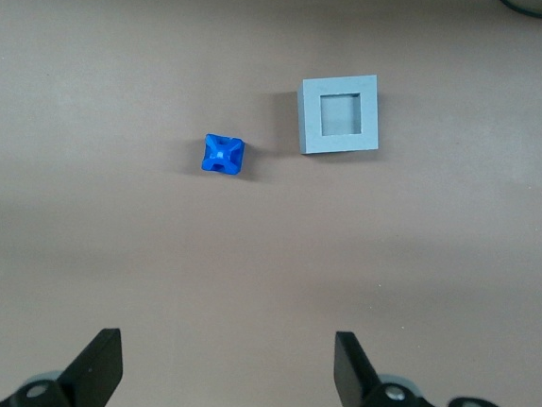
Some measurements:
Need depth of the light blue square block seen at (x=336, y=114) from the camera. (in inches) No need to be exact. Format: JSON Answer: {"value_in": 18}
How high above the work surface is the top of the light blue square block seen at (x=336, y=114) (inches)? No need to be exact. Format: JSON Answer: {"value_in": 3}
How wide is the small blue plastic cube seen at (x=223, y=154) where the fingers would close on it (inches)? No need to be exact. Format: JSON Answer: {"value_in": 2}
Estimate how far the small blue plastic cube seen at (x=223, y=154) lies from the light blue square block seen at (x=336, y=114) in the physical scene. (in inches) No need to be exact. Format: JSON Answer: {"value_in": 6}
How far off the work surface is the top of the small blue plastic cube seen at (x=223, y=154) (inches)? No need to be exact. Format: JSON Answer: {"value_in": 4}
